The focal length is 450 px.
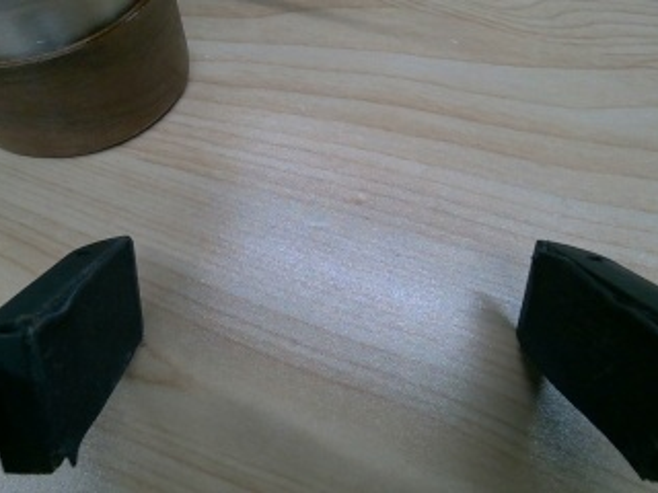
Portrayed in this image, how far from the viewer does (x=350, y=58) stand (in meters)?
0.14

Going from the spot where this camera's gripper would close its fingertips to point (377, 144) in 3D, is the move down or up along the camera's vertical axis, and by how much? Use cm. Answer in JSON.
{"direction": "up", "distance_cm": 3.7}

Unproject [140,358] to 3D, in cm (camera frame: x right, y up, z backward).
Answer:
(-4.1, -2.4, -9.4)

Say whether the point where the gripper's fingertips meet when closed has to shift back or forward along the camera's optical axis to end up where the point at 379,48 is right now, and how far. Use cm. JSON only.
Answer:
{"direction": "forward", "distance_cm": 3.0}

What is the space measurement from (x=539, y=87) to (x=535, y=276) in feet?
0.27

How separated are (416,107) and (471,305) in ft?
0.20

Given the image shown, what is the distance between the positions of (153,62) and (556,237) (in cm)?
11.0

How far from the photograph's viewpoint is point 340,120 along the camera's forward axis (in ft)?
0.42

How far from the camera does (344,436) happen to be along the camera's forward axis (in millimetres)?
91

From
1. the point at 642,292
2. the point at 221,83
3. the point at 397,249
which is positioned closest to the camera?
the point at 642,292

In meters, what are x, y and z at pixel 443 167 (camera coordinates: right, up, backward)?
(0.030, 0.021, -0.123)

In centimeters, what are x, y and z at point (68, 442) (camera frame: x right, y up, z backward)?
(-3.6, -2.7, -5.8)

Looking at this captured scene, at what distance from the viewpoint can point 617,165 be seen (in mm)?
128

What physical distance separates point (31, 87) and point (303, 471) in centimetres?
10.1

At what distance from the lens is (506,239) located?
0.12 m

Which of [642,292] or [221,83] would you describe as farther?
[221,83]

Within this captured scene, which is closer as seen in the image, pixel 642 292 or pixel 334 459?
pixel 642 292

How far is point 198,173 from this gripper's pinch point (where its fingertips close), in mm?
44

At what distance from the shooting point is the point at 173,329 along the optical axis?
3.83 inches

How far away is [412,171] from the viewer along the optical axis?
122mm

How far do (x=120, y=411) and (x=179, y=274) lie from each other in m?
0.03

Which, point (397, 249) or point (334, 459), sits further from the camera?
point (397, 249)

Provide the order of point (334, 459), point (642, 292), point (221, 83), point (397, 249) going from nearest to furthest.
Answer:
point (642, 292)
point (334, 459)
point (397, 249)
point (221, 83)

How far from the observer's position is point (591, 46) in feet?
0.49

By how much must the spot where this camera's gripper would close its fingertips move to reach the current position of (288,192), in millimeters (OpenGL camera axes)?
(-10, 23, -3)

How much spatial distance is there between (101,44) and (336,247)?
7.0 centimetres

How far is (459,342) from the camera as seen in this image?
0.334 ft
